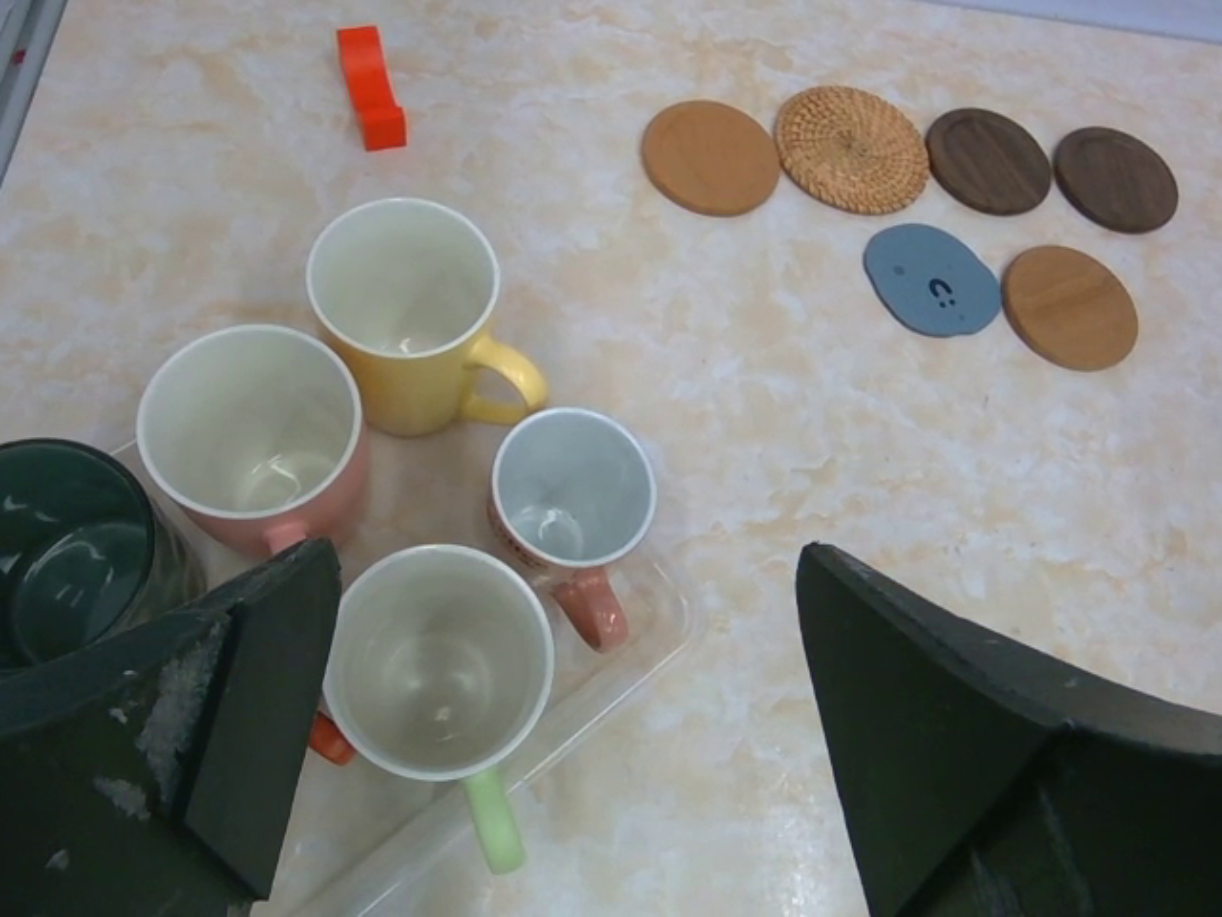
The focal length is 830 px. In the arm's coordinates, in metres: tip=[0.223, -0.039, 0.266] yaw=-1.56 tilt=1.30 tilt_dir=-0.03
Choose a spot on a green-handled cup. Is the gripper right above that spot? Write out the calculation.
Green-handled cup: pixel (438, 679)
Going straight down, the gripper lands at: (492, 718)
Gap right in the picture ≈ -0.024 m
Gap up in the picture ≈ 0.022 m
Picture right, in the arm's axes = (cos(yaw), sin(yaw)) = (cos(-1.56), sin(-1.56)) = (0.011, -1.000)
Picture up, in the arm's axes = (-sin(yaw), cos(yaw)) = (1.000, 0.011)
Move = gap right · picture right + gap up · picture up = -0.024 · (0.011, -1.000) + 0.022 · (1.000, 0.011) = (0.022, 0.024) m
Goal = tip + move = (0.223, -0.039) + (0.022, 0.024) = (0.245, -0.015) m
Distance to move = √(0.022² + 0.024²) = 0.033 m
Lined up (within 0.02 m)? 0.033 ≥ 0.02, so no
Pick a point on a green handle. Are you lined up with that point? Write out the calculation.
Green handle: pixel (484, 788)
Going straight down, the gripper lands at: (492, 718)
Gap right in the picture ≈ -0.005 m
Gap up in the picture ≈ -0.029 m
Picture right, in the arm's axes = (cos(yaw), sin(yaw)) = (cos(-1.56), sin(-1.56)) = (0.011, -1.000)
Picture up, in the arm's axes = (-sin(yaw), cos(yaw)) = (1.000, 0.011)
Move = gap right · picture right + gap up · picture up = -0.005 · (0.011, -1.000) + (-0.029) · (1.000, 0.011) = (-0.029, 0.005) m
Goal = tip + move = (0.223, -0.039) + (-0.029, 0.005) = (0.194, -0.034) m
Distance to move = √((-0.029)² + 0.005²) = 0.029 m
Lined up (within 0.02 m)? 0.029 ≥ 0.02, so no
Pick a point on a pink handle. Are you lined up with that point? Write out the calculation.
Pink handle: pixel (590, 602)
Going straight down, the gripper lands at: (492, 718)
Gap right in the picture ≈ 0.037 m
Gap up in the picture ≈ 0.044 m
Picture right, in the arm's axes = (cos(yaw), sin(yaw)) = (cos(-1.56), sin(-1.56)) = (0.011, -1.000)
Picture up, in the arm's axes = (-sin(yaw), cos(yaw)) = (1.000, 0.011)
Move = gap right · picture right + gap up · picture up = 0.037 · (0.011, -1.000) + 0.044 · (1.000, 0.011) = (0.044, -0.037) m
Goal = tip + move = (0.223, -0.039) + (0.044, -0.037) = (0.267, -0.076) m
Distance to move = √(0.044² + (-0.037)²) = 0.057 m
Lined up (within 0.02 m)? 0.057 ≥ 0.02, so no
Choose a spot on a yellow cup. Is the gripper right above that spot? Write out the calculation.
Yellow cup: pixel (403, 276)
Going straight down, the gripper lands at: (492, 718)
Gap right in the picture ≈ -0.052 m
Gap up in the picture ≈ 0.201 m
Picture right, in the arm's axes = (cos(yaw), sin(yaw)) = (cos(-1.56), sin(-1.56)) = (0.011, -1.000)
Picture up, in the arm's axes = (-sin(yaw), cos(yaw)) = (1.000, 0.011)
Move = gap right · picture right + gap up · picture up = -0.052 · (0.011, -1.000) + 0.201 · (1.000, 0.011) = (0.200, 0.054) m
Goal = tip + move = (0.223, -0.039) + (0.200, 0.054) = (0.423, 0.015) m
Distance to move = √(0.200² + 0.054²) = 0.207 m
Lined up (within 0.02 m)? 0.207 ≥ 0.02, so no
